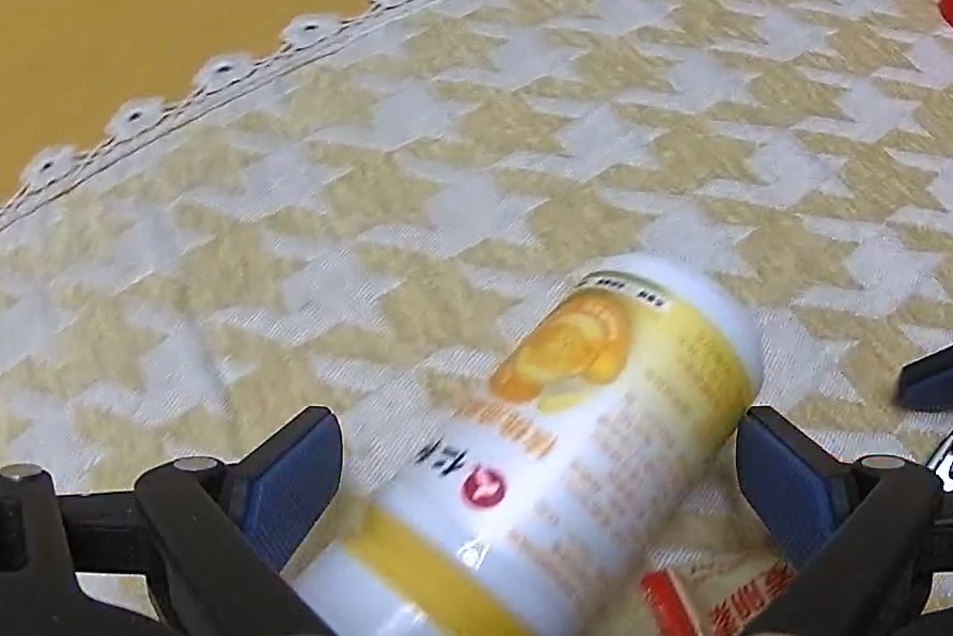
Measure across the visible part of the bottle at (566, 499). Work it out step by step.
True size ~ 4.3 cm
Opposite edges: (464, 402), (636, 565)
Size in the image = sqrt((636 - 464)**2 + (565 - 402)**2) = 237 px
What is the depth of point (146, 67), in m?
0.262
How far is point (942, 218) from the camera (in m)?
0.221
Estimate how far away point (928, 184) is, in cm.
22.9
